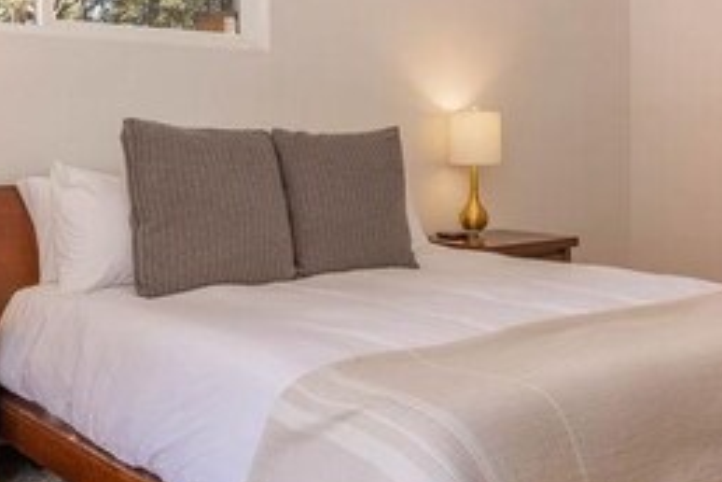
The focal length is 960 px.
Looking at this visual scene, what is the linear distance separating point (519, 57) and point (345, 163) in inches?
69.6

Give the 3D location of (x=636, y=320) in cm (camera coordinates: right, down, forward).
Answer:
(65, 19, 226)

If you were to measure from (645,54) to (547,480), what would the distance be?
165 inches

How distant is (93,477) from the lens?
8.06 ft

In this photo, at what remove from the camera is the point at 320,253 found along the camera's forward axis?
3.23 meters

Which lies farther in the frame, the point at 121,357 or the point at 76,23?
the point at 76,23

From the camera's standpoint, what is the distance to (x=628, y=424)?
1.77 m

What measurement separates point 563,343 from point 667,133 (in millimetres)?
3579

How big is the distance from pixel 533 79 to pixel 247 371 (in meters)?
3.30

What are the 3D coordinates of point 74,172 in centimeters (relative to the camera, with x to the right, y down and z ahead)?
(-91, -22, 312)

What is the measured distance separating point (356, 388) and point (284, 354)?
27 centimetres

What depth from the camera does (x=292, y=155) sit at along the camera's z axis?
332 cm

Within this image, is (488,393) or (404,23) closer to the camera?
(488,393)

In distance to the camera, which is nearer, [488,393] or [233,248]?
[488,393]

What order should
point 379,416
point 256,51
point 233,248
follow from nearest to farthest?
point 379,416 < point 233,248 < point 256,51

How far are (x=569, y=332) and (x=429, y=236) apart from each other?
7.70ft

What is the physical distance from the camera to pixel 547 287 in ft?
9.18

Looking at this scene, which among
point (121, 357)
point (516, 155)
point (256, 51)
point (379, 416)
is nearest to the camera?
point (379, 416)

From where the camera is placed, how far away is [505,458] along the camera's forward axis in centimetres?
158

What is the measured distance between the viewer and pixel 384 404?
1678 millimetres

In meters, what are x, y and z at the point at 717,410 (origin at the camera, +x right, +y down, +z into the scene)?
(0.72, 0.34, 1.93)

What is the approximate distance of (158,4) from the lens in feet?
12.1

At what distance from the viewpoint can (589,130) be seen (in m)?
5.20
